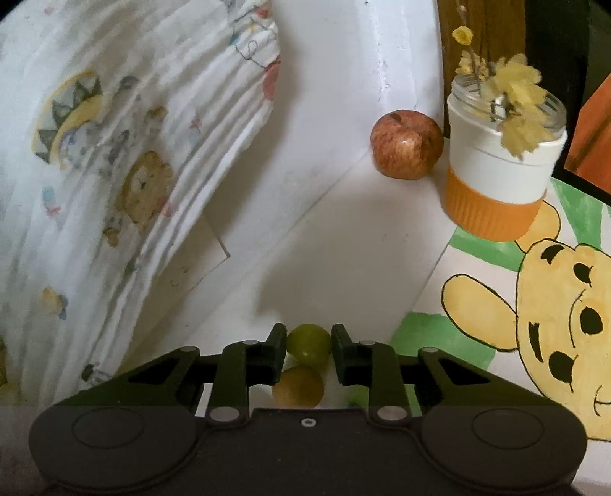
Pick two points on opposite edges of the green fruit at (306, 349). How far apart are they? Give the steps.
True size: about 2.1 cm
Edges: (302, 363), (315, 325)
Size in pixels = sqrt((315 - 302)^2 + (363 - 325)^2) = 40 px
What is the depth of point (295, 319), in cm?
18.5
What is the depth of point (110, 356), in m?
0.122
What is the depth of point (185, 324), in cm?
18.8
